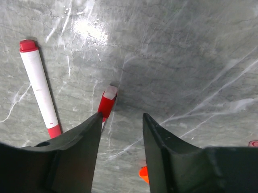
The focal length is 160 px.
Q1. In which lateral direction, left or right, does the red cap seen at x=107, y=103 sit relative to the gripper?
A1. left

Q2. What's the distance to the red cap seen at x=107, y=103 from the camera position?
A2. approx. 14.3 cm

